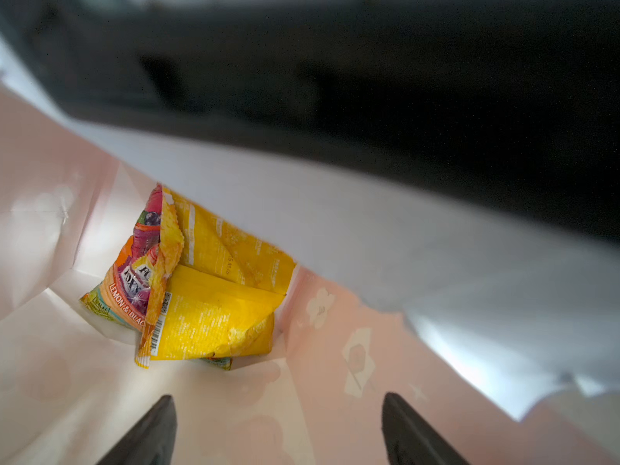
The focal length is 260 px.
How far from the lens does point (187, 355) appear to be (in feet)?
0.676

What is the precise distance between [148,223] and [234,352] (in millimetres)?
137

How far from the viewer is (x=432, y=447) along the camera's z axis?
67 millimetres

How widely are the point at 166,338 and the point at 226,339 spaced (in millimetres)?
52

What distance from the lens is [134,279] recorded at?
0.699 ft

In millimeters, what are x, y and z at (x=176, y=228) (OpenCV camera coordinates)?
(-113, -3, 206)

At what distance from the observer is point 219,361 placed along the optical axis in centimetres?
23.4

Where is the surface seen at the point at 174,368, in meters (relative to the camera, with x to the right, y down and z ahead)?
(-0.120, 0.113, 0.211)

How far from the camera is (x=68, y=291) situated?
0.217 metres

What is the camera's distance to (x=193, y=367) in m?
0.219

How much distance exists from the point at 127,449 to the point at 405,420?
0.077 m

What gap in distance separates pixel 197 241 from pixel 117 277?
0.086m

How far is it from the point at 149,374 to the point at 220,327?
6.7cm

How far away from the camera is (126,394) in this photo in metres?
0.179

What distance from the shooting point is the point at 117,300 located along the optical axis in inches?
8.46

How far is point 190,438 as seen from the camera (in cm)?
17.6

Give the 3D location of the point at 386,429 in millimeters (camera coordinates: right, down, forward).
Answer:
(26, 62, 87)
